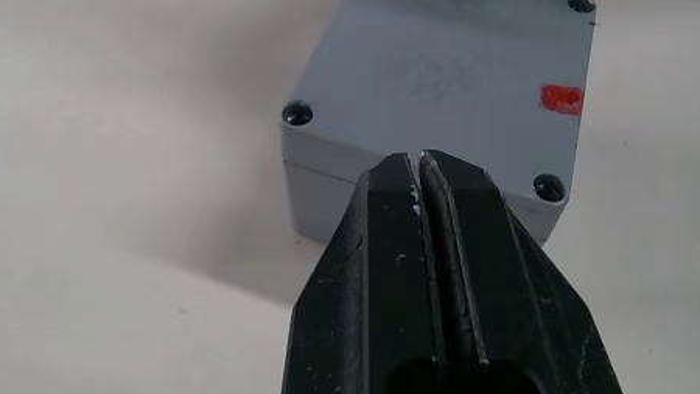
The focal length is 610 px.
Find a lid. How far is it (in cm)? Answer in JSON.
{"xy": [458, 78], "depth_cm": 16.1}
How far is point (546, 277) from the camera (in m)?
0.067
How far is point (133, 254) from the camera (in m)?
0.189
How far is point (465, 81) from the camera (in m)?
0.161
